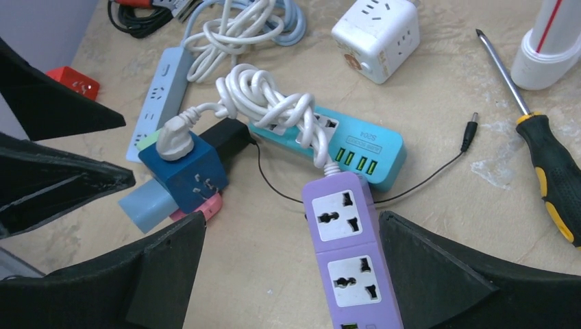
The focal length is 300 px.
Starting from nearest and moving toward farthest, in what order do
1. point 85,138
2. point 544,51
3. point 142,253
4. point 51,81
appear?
point 142,253 → point 544,51 → point 51,81 → point 85,138

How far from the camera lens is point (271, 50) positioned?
37.8 cm

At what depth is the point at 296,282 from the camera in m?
0.282

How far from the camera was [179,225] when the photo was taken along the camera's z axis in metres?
0.122

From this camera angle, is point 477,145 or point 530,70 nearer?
point 530,70

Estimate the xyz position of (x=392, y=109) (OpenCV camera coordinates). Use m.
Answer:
(0.094, -0.058, 0.289)

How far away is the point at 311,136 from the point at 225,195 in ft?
0.488

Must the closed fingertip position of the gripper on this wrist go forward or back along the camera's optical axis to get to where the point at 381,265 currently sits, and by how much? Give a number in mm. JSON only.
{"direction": "forward", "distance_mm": 63}

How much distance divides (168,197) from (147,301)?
0.720 ft

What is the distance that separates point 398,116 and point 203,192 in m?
0.214

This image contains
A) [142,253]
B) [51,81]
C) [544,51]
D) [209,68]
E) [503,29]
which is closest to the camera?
[142,253]

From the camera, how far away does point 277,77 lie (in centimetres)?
36.2

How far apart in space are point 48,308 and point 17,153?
6.64 inches

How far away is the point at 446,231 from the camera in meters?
0.241

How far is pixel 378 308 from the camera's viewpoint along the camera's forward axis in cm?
20.9

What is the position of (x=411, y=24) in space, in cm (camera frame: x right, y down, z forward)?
(10.0, -12.6, 25.6)

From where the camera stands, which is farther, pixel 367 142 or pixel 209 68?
pixel 209 68

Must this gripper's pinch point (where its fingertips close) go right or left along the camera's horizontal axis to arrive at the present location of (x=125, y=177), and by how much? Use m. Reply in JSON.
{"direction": "left", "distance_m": 0.125}

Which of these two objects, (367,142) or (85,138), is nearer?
(367,142)

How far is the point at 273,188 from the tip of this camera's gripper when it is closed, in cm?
16.8

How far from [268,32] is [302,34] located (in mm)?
42

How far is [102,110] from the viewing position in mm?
270

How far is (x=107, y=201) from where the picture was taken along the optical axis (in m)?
0.435

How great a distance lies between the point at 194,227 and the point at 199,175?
17.9 cm

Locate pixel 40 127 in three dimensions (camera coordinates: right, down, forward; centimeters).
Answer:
(-22.1, -3.6, 25.5)

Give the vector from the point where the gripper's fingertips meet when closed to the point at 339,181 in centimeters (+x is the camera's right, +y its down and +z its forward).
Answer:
(3.5, -1.6, 8.0)

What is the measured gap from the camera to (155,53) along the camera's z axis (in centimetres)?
48.8
